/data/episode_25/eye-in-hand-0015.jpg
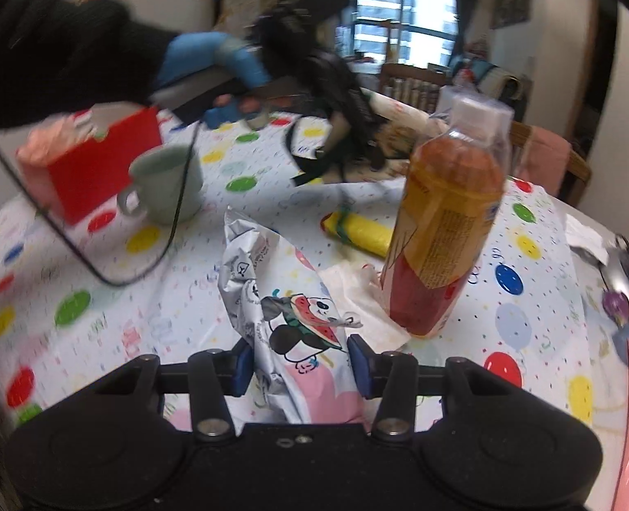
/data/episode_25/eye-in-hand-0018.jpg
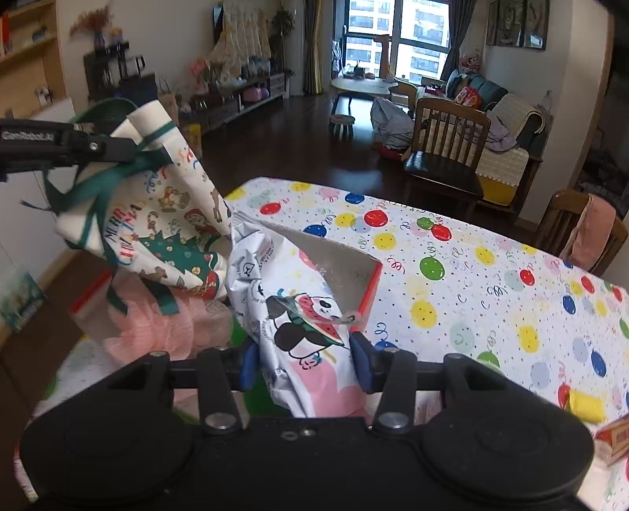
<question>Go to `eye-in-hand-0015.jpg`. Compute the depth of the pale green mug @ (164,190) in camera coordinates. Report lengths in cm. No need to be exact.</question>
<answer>Roughly 29 centimetres from the viewpoint.</answer>
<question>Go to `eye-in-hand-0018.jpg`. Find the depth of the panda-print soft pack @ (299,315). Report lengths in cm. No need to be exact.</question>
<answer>About 13 centimetres from the camera.</answer>
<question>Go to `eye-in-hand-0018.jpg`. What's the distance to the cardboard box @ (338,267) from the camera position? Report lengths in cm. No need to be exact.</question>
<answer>The depth is 32 centimetres.</answer>
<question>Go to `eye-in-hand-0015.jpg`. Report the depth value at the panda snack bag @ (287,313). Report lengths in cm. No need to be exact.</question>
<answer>The depth is 13 centimetres.</answer>
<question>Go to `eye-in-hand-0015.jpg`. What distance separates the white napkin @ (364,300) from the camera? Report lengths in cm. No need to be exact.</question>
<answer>Its depth is about 24 centimetres.</answer>
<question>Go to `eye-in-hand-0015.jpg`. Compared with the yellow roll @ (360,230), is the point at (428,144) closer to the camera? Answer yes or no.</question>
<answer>yes</answer>
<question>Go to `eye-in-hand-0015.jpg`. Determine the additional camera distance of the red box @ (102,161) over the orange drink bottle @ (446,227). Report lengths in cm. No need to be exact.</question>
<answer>About 18 centimetres further away.</answer>
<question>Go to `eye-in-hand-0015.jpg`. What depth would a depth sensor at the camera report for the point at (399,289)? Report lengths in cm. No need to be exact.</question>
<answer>Looks like 21 centimetres.</answer>
